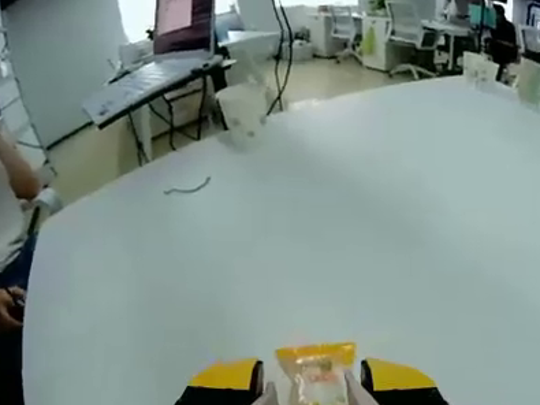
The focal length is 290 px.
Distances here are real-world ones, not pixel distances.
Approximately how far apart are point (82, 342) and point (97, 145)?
10.459 feet

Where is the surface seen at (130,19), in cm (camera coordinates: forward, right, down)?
(294.6, -192.1, -241.0)

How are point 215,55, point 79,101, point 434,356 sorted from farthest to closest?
1. point 79,101
2. point 215,55
3. point 434,356

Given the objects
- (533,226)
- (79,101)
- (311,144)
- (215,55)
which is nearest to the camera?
(533,226)

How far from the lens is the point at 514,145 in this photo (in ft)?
1.119

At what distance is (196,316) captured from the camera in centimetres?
21.7

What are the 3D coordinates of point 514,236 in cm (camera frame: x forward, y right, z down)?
(21.4, 24.5, 2.9)

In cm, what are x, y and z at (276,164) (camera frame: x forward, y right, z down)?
(36.9, 0.8, -4.8)

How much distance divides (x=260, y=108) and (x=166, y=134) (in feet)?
7.363

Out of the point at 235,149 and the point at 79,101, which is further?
the point at 79,101

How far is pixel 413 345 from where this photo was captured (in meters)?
0.166

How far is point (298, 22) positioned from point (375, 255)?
4.777m

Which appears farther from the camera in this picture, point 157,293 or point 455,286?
point 157,293

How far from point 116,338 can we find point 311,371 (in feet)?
0.560

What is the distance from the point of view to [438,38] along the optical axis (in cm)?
251.3

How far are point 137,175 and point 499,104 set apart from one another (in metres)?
0.745

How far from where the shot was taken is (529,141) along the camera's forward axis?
348mm

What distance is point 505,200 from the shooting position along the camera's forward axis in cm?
25.5

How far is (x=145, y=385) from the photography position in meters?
0.174

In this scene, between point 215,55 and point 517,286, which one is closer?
point 517,286

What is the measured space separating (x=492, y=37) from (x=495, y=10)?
0.405 metres

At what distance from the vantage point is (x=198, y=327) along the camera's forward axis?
0.687 ft

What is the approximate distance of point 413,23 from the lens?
2.549m
